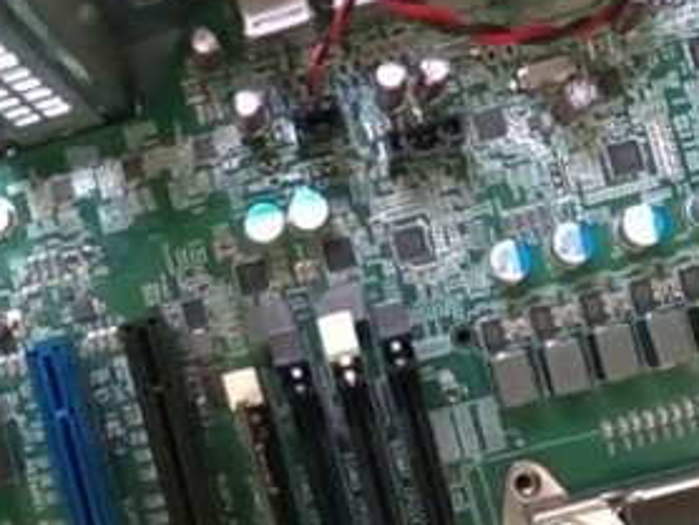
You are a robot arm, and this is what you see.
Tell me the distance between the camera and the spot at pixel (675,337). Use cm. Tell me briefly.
It's 20.2 centimetres away.
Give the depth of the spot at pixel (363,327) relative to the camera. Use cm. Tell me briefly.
Somewhere near 20.7 centimetres.
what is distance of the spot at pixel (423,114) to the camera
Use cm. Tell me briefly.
The spot at pixel (423,114) sits about 21.3 centimetres away.
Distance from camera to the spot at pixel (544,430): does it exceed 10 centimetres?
Yes.
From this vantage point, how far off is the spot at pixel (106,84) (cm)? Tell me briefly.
It's roughly 19.7 centimetres from the lens.
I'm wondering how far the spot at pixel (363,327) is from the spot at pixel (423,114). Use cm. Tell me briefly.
4.6 centimetres
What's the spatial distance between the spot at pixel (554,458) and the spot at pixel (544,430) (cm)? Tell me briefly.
That's roughly 0.6 centimetres.
